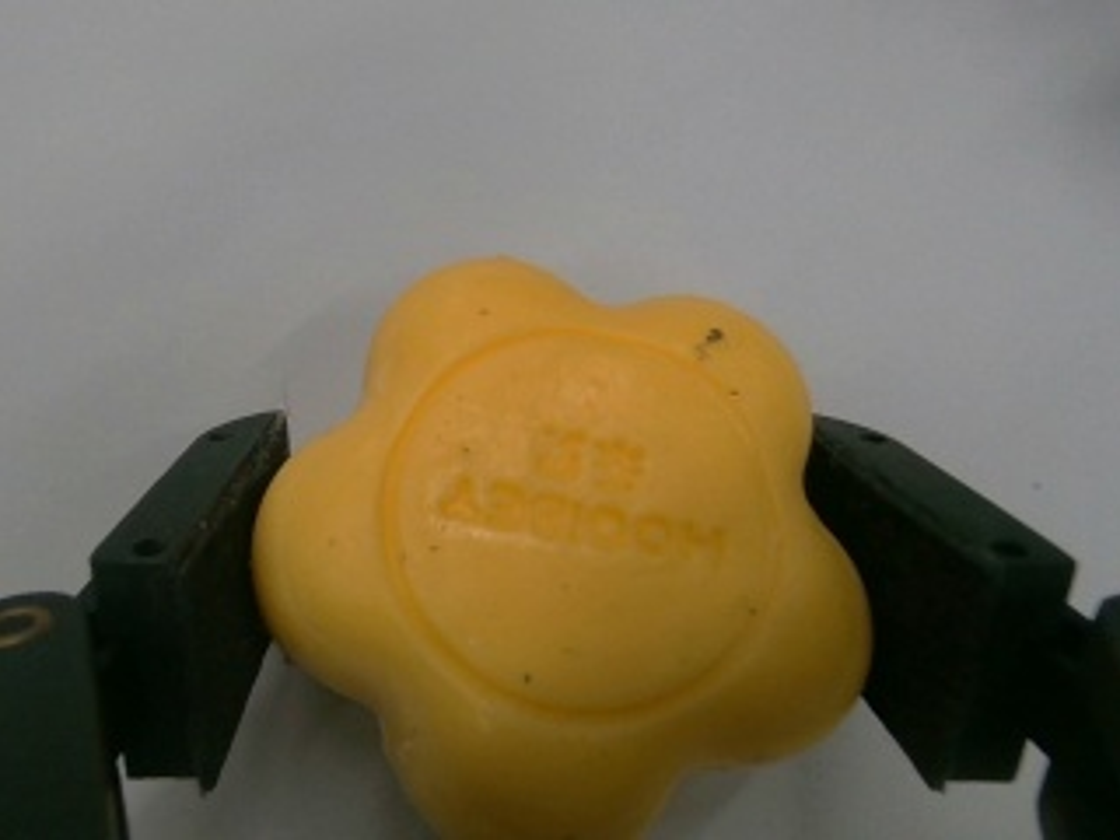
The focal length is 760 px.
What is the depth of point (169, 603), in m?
0.06
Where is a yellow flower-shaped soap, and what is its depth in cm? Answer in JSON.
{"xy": [554, 572], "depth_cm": 6.6}
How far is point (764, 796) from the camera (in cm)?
9.6
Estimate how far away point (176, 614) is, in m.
0.06
